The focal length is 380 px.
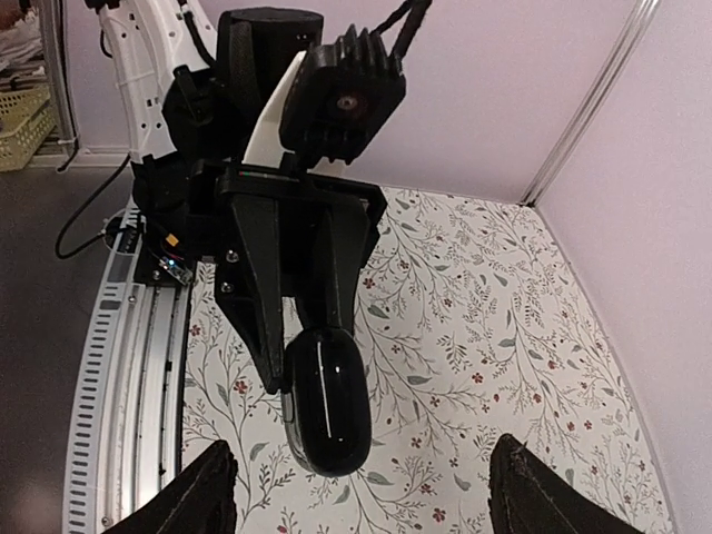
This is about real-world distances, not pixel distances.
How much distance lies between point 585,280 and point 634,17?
1.855ft

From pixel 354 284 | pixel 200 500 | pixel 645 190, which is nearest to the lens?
pixel 200 500

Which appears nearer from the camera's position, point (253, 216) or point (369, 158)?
point (253, 216)

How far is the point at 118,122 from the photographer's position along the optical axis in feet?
1.848

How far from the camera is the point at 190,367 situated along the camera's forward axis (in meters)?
0.401

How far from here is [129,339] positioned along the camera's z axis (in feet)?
1.303

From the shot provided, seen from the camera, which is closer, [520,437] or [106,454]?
[106,454]

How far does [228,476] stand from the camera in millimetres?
87

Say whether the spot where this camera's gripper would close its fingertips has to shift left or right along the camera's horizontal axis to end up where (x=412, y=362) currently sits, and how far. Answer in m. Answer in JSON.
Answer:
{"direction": "right", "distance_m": 0.070}

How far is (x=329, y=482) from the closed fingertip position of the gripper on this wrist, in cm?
32.4

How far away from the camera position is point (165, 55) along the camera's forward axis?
24.5 centimetres

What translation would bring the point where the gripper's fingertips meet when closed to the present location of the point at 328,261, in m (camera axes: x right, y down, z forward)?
(-0.014, -0.053, 0.067)

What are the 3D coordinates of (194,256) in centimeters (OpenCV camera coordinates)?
(-8.4, -0.4, 18.4)

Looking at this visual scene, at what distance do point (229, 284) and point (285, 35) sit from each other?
0.137 meters

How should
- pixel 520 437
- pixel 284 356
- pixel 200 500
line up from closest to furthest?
1. pixel 200 500
2. pixel 284 356
3. pixel 520 437

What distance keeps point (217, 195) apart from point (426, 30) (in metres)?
0.559

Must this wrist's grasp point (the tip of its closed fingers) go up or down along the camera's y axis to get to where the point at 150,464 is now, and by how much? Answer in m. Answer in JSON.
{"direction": "down", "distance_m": 0.156}

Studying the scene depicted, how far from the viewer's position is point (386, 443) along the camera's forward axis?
1.329 ft

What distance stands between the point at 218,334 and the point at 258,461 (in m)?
0.162

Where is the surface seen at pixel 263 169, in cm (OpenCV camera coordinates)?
(-4.5, -4.5, 17.4)

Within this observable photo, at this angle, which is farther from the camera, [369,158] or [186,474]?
[369,158]

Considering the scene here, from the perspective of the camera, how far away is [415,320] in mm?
529

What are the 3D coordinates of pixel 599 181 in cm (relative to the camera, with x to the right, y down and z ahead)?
(50.1, -17.2, 66.6)

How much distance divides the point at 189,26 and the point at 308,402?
0.306m

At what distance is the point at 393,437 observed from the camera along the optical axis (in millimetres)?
411

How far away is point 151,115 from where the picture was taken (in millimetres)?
360

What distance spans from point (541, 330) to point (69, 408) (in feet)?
2.240
